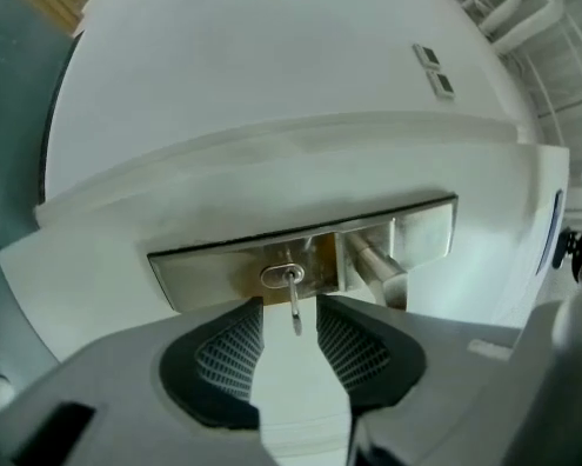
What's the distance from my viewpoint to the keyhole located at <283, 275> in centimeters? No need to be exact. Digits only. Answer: 14
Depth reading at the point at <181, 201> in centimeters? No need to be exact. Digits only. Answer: 12
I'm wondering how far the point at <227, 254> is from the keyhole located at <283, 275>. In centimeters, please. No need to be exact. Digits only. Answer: 5
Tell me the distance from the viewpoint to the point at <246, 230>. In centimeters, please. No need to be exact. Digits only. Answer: 13
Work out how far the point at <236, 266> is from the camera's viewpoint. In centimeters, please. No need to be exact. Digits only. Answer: 13
